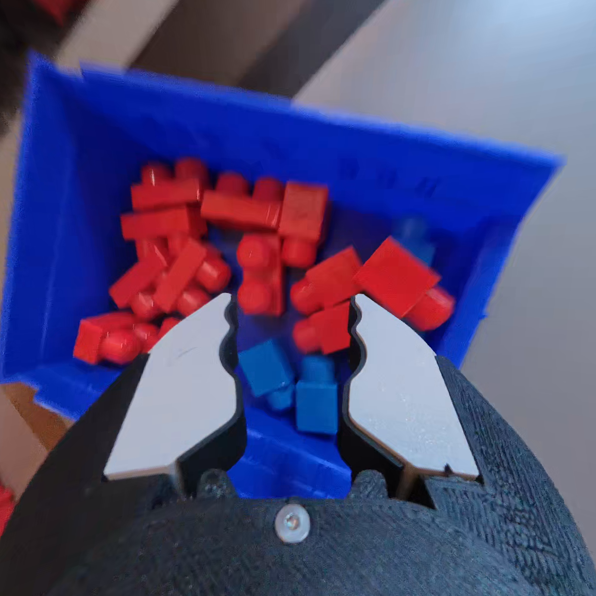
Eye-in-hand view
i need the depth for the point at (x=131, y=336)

24.4 cm

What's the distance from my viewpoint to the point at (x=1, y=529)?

29.1 cm

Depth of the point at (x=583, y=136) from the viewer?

21.0 cm

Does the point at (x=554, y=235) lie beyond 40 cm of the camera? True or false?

False

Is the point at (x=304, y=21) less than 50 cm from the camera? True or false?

True

